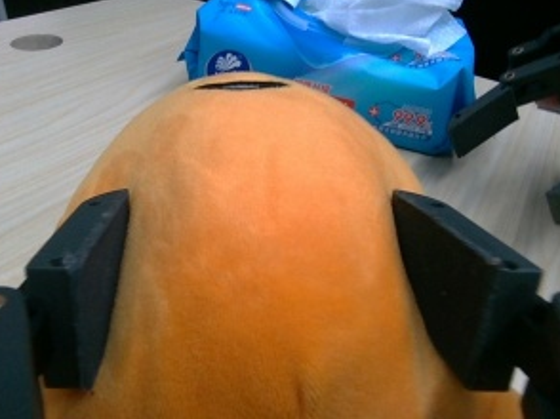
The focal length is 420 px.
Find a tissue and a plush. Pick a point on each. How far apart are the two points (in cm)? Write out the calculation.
Tissue: pixel (387, 2), depth ≈ 27.5 cm
Plush: pixel (269, 328), depth ≈ 7.4 cm
Offset across the image ≈ 18.2 cm
Depth offset = 27.5 − 7.4 = 20.1 cm
Straight-line distance = √(offset across the image² + depth offset²) = √(18.2² + 20.1²) = 27.1 cm
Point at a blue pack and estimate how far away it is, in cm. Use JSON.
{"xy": [406, 90], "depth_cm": 26.2}
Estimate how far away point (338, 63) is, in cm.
27.2
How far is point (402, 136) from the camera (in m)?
0.280
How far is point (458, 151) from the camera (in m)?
0.247
